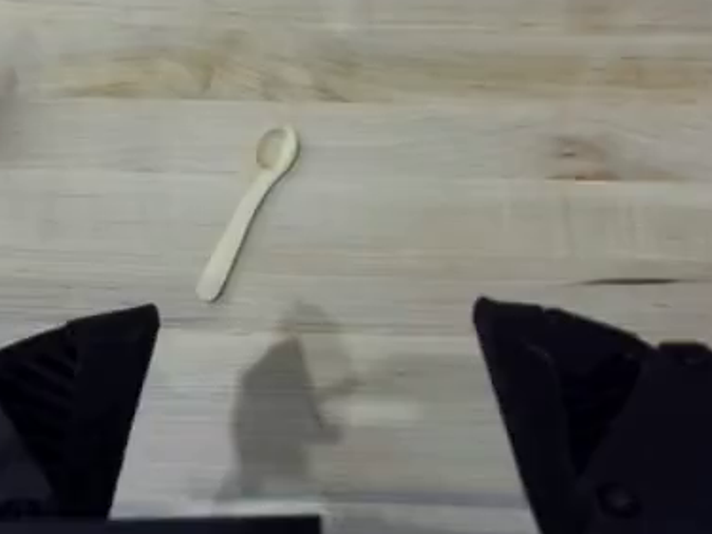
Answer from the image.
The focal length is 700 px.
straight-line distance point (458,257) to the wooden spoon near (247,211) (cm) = 12.1
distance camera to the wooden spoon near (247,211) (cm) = 39.0
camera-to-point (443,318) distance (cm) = 38.6
